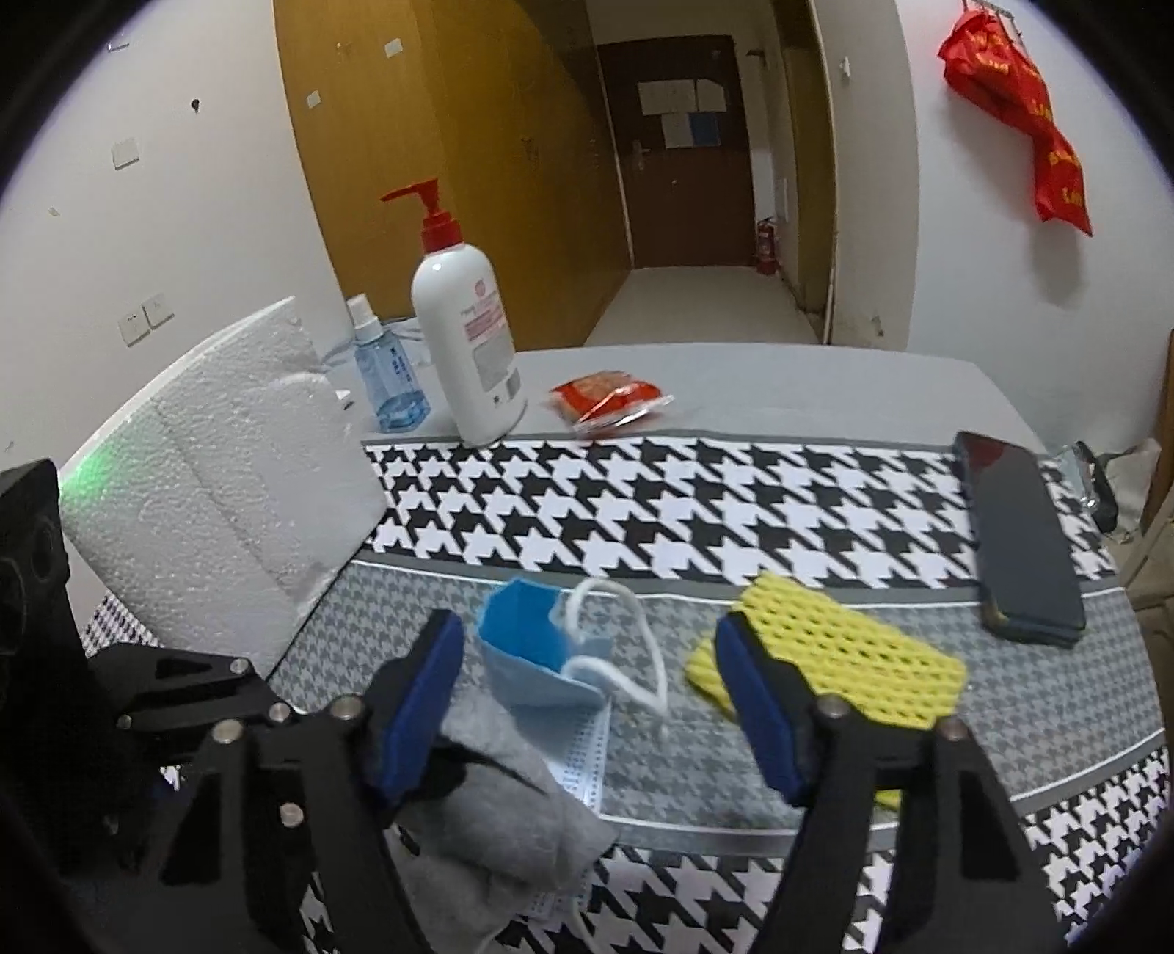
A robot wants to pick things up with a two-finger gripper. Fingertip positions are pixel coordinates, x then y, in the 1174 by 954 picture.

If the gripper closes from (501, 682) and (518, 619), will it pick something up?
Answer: No

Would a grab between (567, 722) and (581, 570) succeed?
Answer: Yes

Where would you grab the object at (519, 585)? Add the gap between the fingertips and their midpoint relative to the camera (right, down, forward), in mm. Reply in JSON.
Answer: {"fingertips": [[559, 563], [564, 733]], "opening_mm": 80, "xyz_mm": [-10, 55, 173]}

